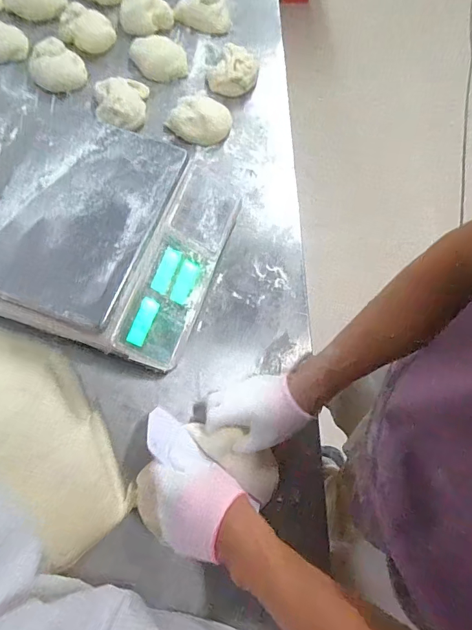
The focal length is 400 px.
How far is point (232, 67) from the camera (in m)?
0.764
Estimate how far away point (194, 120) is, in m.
0.722
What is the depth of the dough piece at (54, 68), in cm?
77.9
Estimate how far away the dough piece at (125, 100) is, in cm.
75.3
